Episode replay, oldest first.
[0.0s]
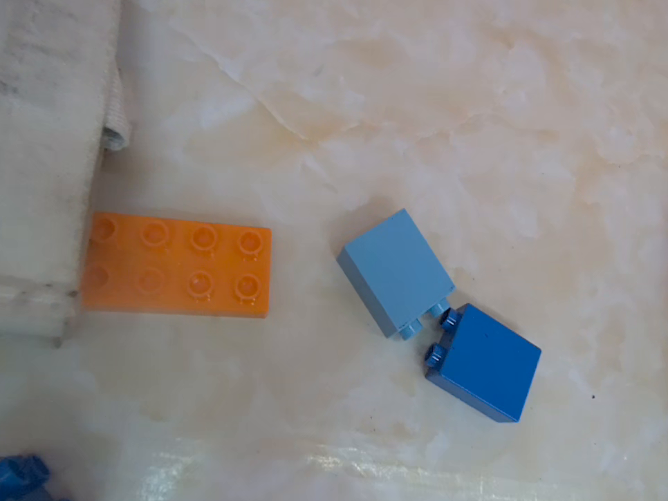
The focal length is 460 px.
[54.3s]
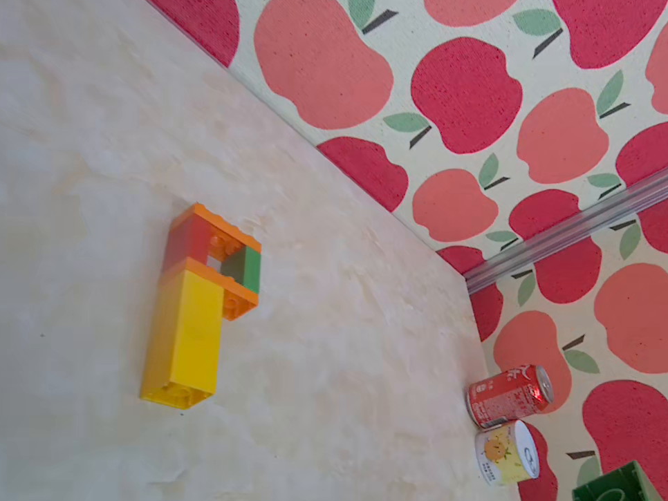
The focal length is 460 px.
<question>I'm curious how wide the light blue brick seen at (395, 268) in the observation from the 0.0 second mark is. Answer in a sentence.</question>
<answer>Measured across, the light blue brick seen at (395, 268) in the observation from the 0.0 second mark comes to 35 mm.</answer>
